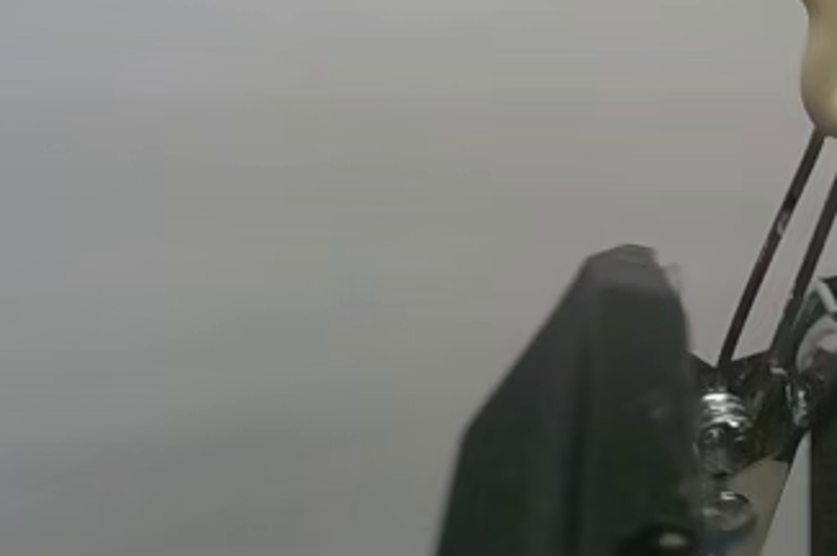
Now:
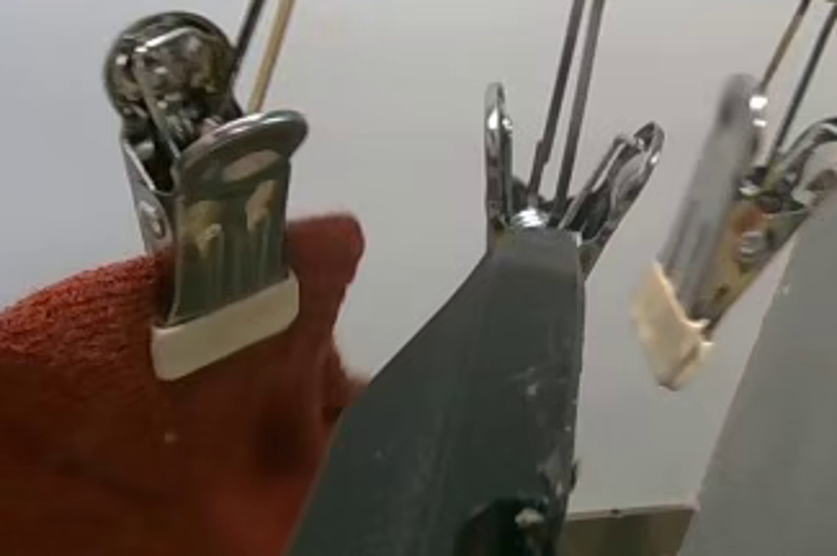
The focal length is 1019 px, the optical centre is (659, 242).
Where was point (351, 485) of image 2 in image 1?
on the gripper
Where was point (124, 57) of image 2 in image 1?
moved
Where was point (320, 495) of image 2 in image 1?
on the gripper
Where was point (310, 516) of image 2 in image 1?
on the gripper
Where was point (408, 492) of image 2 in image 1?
on the gripper
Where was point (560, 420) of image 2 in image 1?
on the gripper
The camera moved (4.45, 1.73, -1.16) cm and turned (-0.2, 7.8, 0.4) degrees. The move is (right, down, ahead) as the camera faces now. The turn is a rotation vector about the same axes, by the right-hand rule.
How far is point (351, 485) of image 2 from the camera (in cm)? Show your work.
Match in image 1: it moves with the camera, so can't triangulate
Estimated depth ≈ 6.6 cm
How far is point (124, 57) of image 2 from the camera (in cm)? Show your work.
Match in image 1: it moved, so can't triangulate
Estimated depth ≈ 11.1 cm
